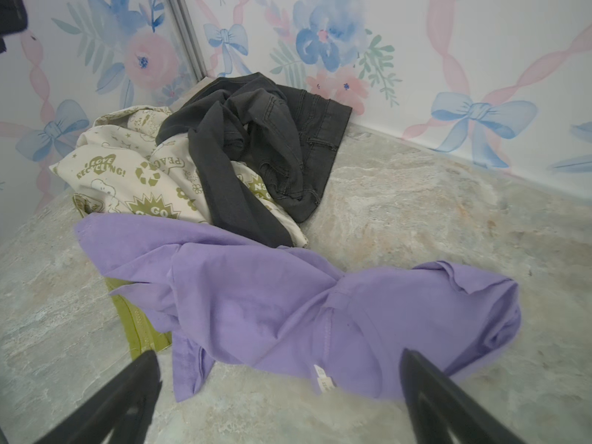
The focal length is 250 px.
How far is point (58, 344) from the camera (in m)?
0.363
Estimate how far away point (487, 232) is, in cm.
38.7
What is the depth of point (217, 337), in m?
0.277
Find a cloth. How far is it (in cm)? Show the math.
Location: (290, 139)
Edges: (164, 122), (326, 182)
Size in the image = sqrt((326 - 164)^2 + (182 - 122)^2) = 173 px
Actual size ≈ 30.2 cm
Distance = focal length * actual size / size in the image = 250 * 30.2 / 173 = 43.6 cm
